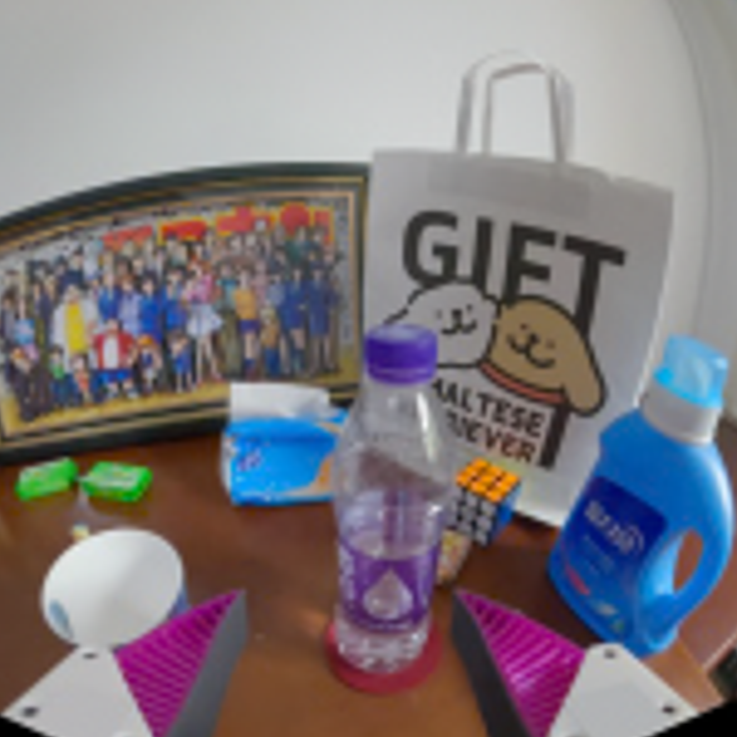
How far is the gift bag at (523, 307) from me, looking through this camera? Use a full sentence.
By my estimate, the gift bag at (523, 307) is 35.6 cm from the camera.
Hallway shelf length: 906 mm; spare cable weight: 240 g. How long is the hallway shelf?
The hallway shelf is 906 mm long.
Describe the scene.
A gripper with pink ridged pads reaches toward a clear bottle on a brown wooden table. Around it are a white cup, green wrapped items, a tissue pack, a puzzle cube and a blue jug with a handle. A framed group picture and a paper bag with cartoon dogs stand at the back.
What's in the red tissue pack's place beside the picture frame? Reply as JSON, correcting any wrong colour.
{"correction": "The tissue pack is not red", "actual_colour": "blue"}
In the actual world, the wooden table at (292, 724) is how far from the blue detergent bottle at (651, 513)? Use a full sentence.
The direct distance between the wooden table at (292, 724) and the blue detergent bottle at (651, 513) works out to 28.2 cm.
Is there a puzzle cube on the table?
Yes, behind the clear bottle.
